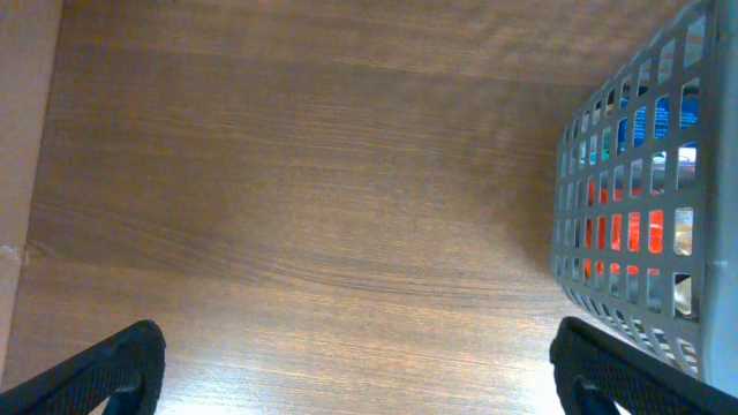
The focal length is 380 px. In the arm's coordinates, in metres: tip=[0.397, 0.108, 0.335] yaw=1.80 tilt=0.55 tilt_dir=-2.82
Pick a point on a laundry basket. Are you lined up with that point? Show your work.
Laundry basket: pixel (672, 81)
Where the gripper would land: (385, 264)
Error right in the image ≈ 0.160 m
Error up in the image ≈ 0.114 m
Image right, in the arm's axes = (cos(yaw), sin(yaw)) = (cos(1.80), sin(1.80)) = (-0.227, 0.974)
Image up, in the arm's axes = (-sin(yaw), cos(yaw)) = (-0.974, -0.227)
Move = error right · image right + error up · image up = 0.160 · (-0.227, 0.974) + 0.114 · (-0.974, -0.227) = (-0.147, 0.130) m
New position = tip + move = (0.397, 0.108) + (-0.147, 0.130) = (0.250, 0.238) m
Distance to move = √((-0.147)² + 0.130²) = 0.196 m
Lined up (within 0.02 m)? 0.196 ≥ 0.02, so no
